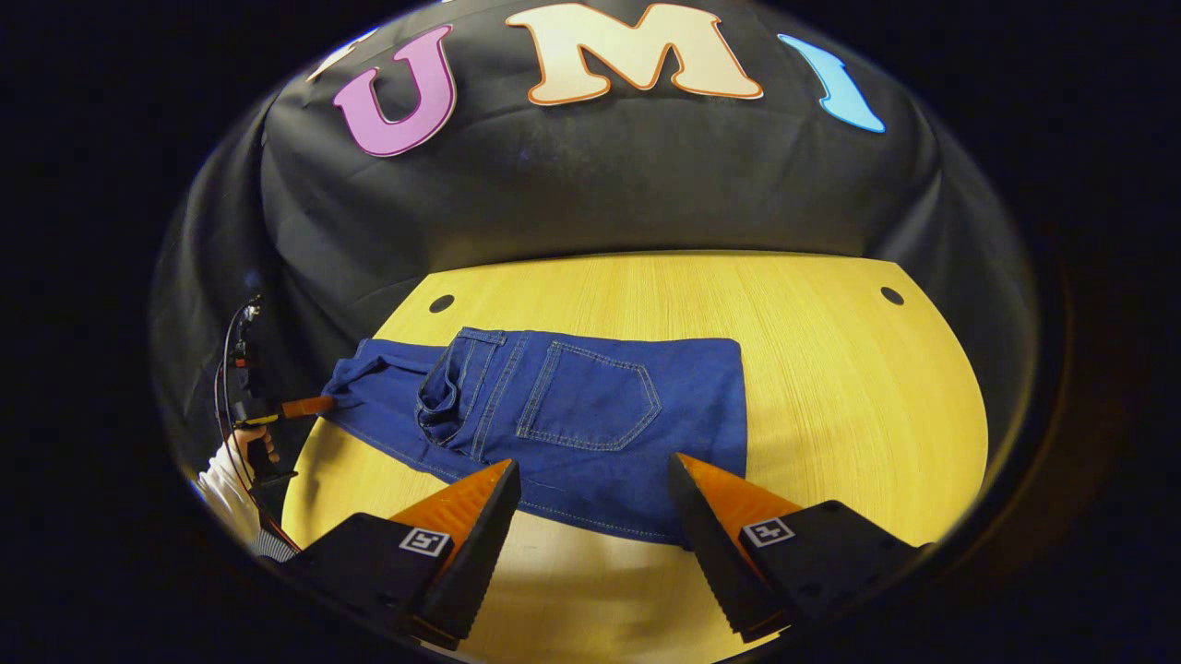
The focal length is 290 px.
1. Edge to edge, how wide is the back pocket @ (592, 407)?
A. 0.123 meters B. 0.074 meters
A
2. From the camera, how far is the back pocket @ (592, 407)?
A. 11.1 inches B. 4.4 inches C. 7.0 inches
A
